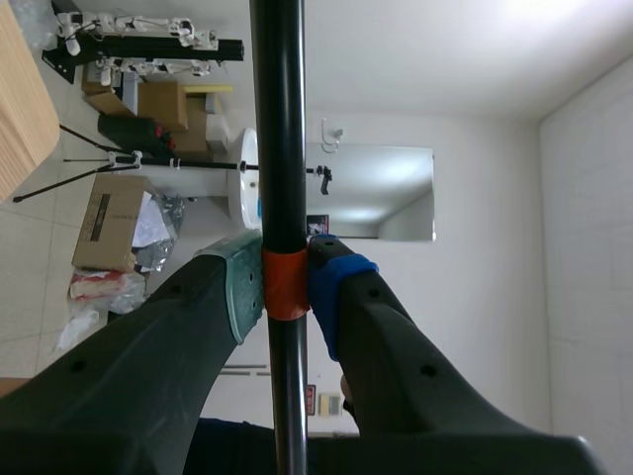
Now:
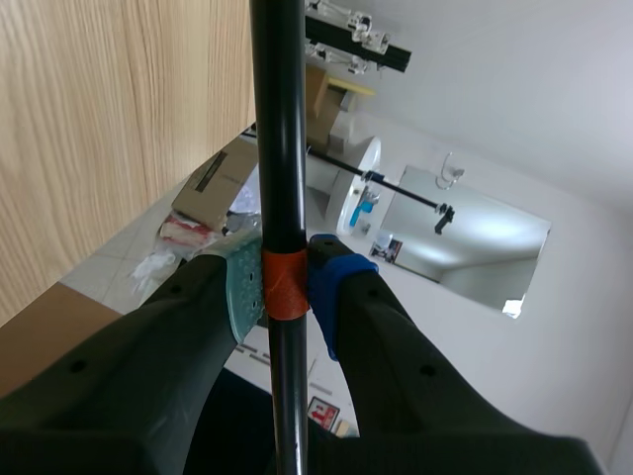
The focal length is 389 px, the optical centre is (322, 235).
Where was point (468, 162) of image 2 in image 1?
[344, 121]
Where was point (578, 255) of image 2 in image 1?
[464, 168]
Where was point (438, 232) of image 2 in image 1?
[325, 193]
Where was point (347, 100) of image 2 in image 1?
[210, 102]
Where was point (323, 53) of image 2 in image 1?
[164, 67]
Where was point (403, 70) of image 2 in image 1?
[241, 59]
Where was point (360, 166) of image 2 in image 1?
[241, 160]
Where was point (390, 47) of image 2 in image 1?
[220, 41]
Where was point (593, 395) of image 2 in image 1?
[517, 279]
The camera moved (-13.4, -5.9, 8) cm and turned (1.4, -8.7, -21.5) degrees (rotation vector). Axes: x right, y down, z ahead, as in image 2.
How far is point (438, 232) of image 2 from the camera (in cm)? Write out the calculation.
In image 1: (325, 193)
Lens distortion: small
Without the rotation = (325, 193) rotated by (-1.4, 8.7, 21.5) degrees = (397, 217)
Shift in x = 397 - 438 = -41 px
Pixels from centre = 397 - 322 = 75 px
Depth = (focal length · move right - pixels from centre · move ahead) / shift = (389 · (-13.4) - 75 · 8) / (-41) = (-5212.6 - 600) / (-41) = -5812.6 / (-41) = 141.8 cm
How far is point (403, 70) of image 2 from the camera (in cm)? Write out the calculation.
In image 1: (241, 59)
Lens distortion: small
Without the rotation = (241, 59) rotated by (-1.4, 8.7, 21.5) degrees = (367, 65)
Shift in x = 367 - 403 = -36 px
Pixels from centre = 367 - 322 = 45 px
Depth = (focal length · move right - pixels from centre · move ahead) / shift = (389 · (-13.4) - 45 · 8) / (-36) = (-5212.6 - 360) / (-36) = -5572.6 / (-36) = 154.8 cm
